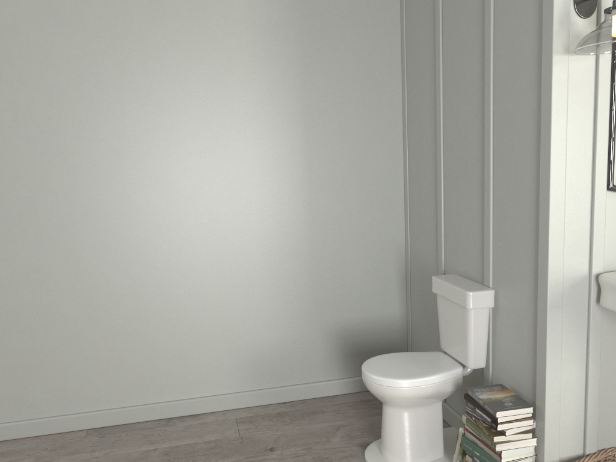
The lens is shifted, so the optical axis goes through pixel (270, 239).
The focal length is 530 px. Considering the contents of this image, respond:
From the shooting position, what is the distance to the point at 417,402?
7.33 feet

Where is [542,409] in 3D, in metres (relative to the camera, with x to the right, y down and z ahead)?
(0.98, 0.62, 1.93)

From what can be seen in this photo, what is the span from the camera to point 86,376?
2.78m

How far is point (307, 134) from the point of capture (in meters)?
2.81

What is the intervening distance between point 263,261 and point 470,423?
4.21 feet

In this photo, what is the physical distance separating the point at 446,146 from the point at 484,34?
0.54 meters

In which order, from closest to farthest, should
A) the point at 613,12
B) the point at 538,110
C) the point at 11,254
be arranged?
the point at 613,12 → the point at 538,110 → the point at 11,254

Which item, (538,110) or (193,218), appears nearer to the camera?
(538,110)

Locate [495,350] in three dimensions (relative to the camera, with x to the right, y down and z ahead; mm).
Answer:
(934, 461, 2207)

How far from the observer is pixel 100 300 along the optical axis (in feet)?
9.00

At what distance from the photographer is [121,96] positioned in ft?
8.61

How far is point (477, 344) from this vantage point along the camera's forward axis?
2200mm

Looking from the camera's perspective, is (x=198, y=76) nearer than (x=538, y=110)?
No

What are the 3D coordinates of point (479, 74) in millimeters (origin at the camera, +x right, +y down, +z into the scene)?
(847, -668, 2160)

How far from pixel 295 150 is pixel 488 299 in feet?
4.03

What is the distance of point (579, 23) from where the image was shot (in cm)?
173

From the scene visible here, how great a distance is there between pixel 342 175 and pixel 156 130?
1.00 metres

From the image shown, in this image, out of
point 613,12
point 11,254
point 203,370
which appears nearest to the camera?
point 613,12

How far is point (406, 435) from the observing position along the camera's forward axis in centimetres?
228

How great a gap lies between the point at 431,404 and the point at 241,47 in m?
1.92

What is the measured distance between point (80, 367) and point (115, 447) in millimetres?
448

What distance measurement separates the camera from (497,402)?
77.5 inches

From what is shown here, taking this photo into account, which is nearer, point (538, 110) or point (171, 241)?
point (538, 110)
